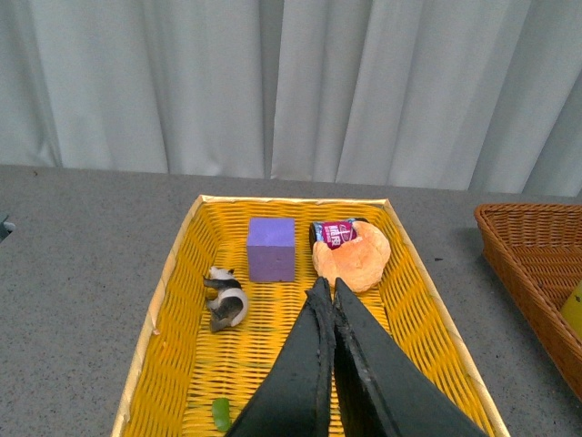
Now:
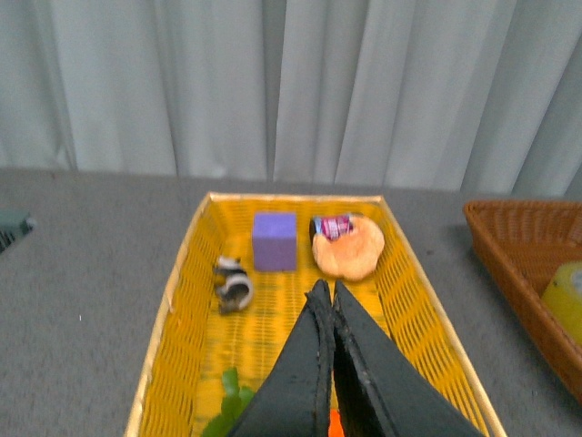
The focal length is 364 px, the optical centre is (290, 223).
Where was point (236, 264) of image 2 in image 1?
[230, 275]
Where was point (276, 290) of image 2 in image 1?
[273, 304]
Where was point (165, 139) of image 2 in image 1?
[155, 135]
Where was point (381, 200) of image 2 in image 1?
[386, 203]
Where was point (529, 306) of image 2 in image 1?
[550, 324]
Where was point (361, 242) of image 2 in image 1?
[365, 251]
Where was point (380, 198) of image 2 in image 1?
[385, 201]
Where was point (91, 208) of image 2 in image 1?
[75, 210]
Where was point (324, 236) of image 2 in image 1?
[325, 243]
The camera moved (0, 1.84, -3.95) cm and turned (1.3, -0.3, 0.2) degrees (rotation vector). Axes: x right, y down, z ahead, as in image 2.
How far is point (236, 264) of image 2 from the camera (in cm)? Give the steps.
In image 1: (230, 275)
Lens distortion: small
With the camera's turn undone = (230, 275) rotated by (-1.3, 0.3, -0.2) degrees = (232, 284)
Disparity in y = 284 - 264 = 20 px
Pixels from centre = 284 - 223 = 61 px
Depth = (focal length × move down - pixels from centre × move ahead) / disparity = (364 × 1.84 - 61 × (-3.95)) / 20 = (669.76 - (-240.95)) / 20 = 910.71 / 20 = 45.5 cm
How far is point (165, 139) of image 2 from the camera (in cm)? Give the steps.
In image 1: (155, 135)
Lens distortion: small
With the camera's turn undone = (155, 135) rotated by (-1.3, 0.3, -0.2) degrees = (158, 144)
Disparity in x = 158 - 165 = -7 px, too small to triangulate
Depth ≈ 68.3 cm
